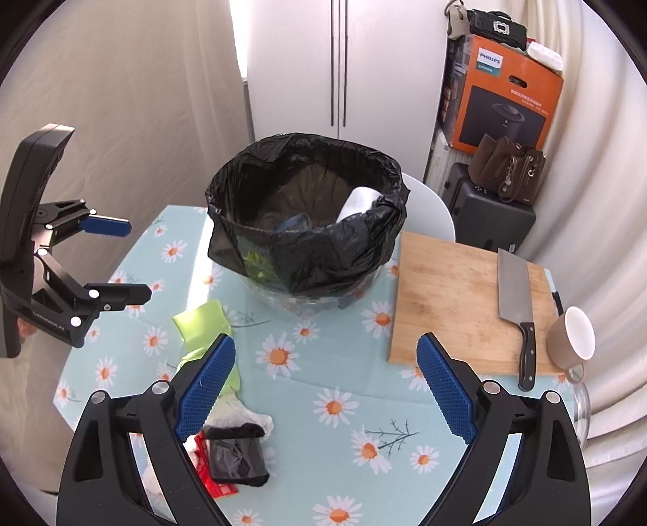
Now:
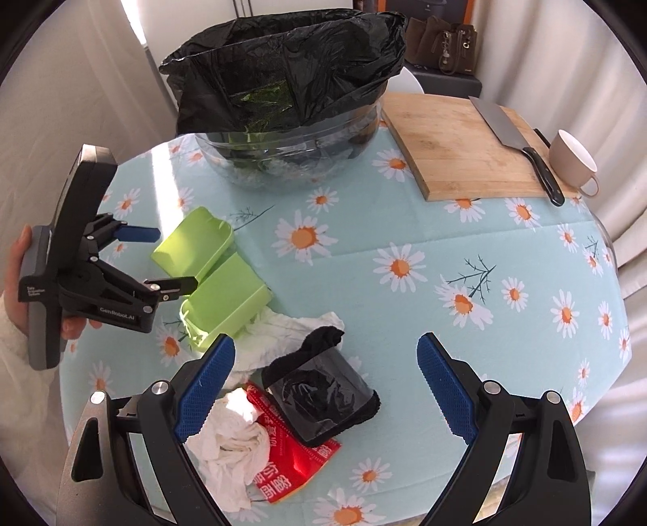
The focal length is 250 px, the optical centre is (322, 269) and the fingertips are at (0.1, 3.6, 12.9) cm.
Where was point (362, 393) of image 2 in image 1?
[256, 471]
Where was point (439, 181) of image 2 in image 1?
[405, 349]
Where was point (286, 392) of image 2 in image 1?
[215, 447]
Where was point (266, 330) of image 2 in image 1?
[224, 406]
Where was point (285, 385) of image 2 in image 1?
[215, 444]
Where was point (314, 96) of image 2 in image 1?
[299, 277]
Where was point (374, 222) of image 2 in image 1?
[333, 366]
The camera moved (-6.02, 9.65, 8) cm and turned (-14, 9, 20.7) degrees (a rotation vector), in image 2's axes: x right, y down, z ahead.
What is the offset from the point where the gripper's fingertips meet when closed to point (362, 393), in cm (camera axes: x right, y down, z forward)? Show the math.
In image 1: (256, 471)
Lens distortion: noticeable, but triangulation still works here
Corrected for the turn = (256, 471) rotated by (14, -9, -20.7) degrees = (284, 405)
Disparity in x = 284 - 362 = -78 px
Pixels from centre = 284 - 322 = -38 px
Depth = (focal length * move right - pixels from centre * move ahead) / disparity = (250 * (-6.02) - (-38) * 8) / (-78) = (-1505 - (-304)) / (-78) = -1201 / (-78) = 15.4 cm
Right of the camera ≈ 2.8 cm
Down from the camera ≈ 8.5 cm
Offset = (right, down, depth) - fingertips = (2.8, 8.5, 15.4) - (0.1, 3.6, 12.9) = (2.7, 4.9, 2.5) cm
Between the fingers? no
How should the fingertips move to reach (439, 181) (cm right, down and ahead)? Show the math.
In image 1: (405, 349)
Lens distortion: too large to triangulate
Estimated depth ≈ 26.1 cm
Right of the camera ≈ 14.0 cm
Down from the camera ≈ -10.5 cm
Offset = (right, down, depth) - fingertips = (14.0, -10.5, 26.1) - (0.1, 3.6, 12.9) = (13.9, -14.1, 13.2) cm
Between the fingers? no
